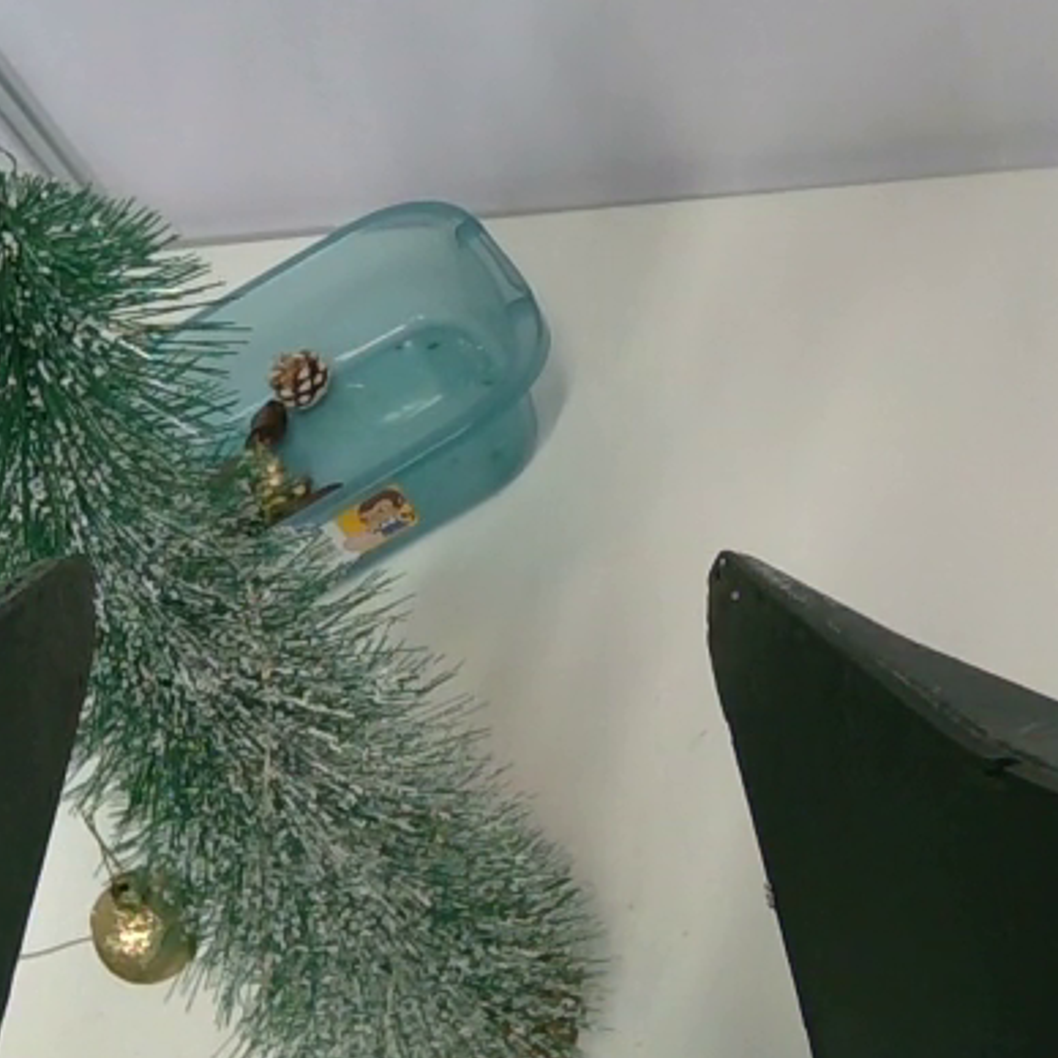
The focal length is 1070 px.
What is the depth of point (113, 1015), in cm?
53.2
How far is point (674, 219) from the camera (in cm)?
73.5
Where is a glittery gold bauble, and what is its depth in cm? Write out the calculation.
Location: (140, 939)
Edge pixels: (104, 892), (171, 978)
Size in the image = √((171 − 104)² + (978 − 892)²) = 109 px
Physical size ≈ 3.7 cm
Depth = focal length × physical size ÷ size in the image = 1070 × 3.7 ÷ 109 = 36.3 cm
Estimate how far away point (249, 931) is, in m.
0.300
